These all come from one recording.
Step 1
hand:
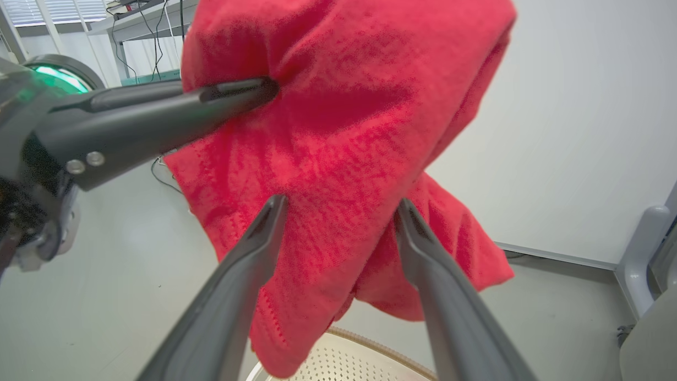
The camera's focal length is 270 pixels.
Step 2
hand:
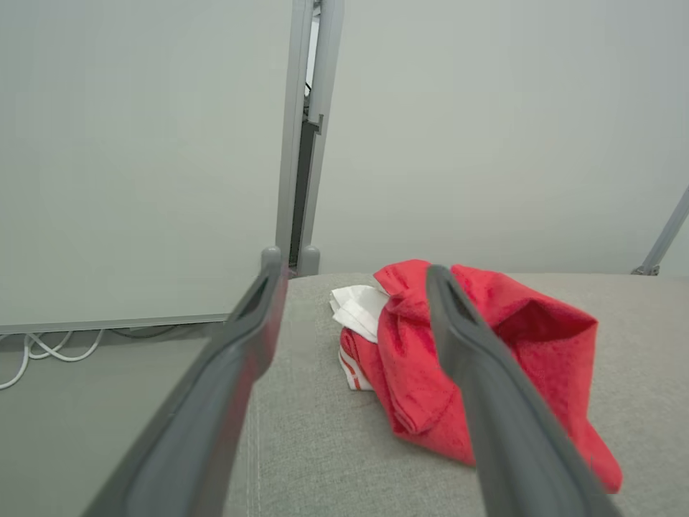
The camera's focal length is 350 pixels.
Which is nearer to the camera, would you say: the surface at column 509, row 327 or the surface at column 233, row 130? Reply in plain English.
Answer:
The surface at column 509, row 327 is closest.
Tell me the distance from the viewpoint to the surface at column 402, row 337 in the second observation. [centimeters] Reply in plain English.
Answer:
Looks like 23.8 centimetres.
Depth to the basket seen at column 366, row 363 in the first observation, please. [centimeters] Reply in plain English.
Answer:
It's 43.4 centimetres away.
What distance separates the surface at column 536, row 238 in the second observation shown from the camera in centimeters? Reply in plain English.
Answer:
It's roughly 86.8 centimetres from the lens.
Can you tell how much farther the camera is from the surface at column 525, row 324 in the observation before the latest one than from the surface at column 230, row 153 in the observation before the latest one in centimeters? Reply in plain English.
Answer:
Around 46.1 centimetres deeper.
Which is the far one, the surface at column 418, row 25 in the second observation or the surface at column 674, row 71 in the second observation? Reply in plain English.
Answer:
That would be the surface at column 674, row 71 in the second observation.
